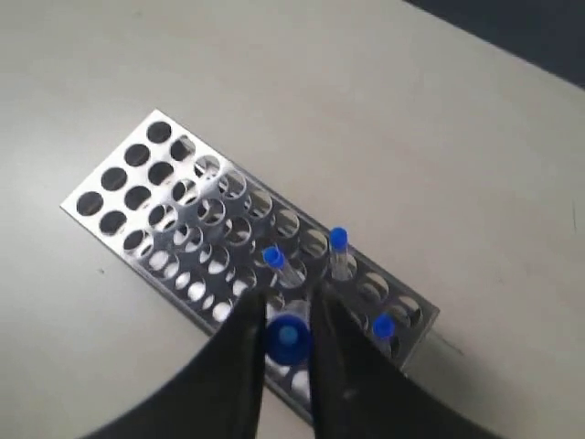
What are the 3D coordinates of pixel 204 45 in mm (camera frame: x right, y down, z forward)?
(-98, -174, 508)

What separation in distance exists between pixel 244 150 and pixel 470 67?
253mm

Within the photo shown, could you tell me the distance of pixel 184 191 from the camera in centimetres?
35.1

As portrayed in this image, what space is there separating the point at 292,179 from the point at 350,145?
69 millimetres

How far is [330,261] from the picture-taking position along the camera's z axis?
322 mm

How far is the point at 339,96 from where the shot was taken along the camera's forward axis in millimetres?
474

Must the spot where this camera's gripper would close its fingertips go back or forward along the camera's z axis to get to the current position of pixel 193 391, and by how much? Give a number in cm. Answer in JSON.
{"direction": "back", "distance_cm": 5.0}

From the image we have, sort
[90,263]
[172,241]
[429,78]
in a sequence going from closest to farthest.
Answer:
[172,241], [90,263], [429,78]

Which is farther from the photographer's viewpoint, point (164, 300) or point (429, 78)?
point (429, 78)

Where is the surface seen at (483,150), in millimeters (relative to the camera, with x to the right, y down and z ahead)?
(188, -49, 442)

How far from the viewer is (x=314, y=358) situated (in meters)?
0.103

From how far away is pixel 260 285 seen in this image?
32.1 cm

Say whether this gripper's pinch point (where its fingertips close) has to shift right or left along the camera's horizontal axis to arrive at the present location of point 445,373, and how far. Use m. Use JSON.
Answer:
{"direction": "right", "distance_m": 0.126}

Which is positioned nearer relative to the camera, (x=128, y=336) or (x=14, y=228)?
(x=128, y=336)

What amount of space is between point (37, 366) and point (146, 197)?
0.181m

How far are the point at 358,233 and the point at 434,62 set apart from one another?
21.0 cm

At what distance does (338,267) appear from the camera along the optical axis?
320 mm

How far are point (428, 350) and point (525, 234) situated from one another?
0.138m

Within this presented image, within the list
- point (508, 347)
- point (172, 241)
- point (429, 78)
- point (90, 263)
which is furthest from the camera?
point (429, 78)

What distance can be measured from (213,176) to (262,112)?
0.464ft

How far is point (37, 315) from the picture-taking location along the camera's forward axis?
1.322 feet

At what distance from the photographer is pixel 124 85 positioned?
0.493 meters

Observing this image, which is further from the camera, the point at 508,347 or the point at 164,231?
the point at 508,347

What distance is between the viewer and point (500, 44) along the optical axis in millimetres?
501

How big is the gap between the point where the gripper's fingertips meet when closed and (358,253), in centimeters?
20.8

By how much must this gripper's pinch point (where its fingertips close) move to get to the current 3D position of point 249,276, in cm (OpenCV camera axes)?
(-2.9, 2.3, 20.4)

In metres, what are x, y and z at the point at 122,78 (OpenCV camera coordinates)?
(-0.185, -0.134, 0.497)
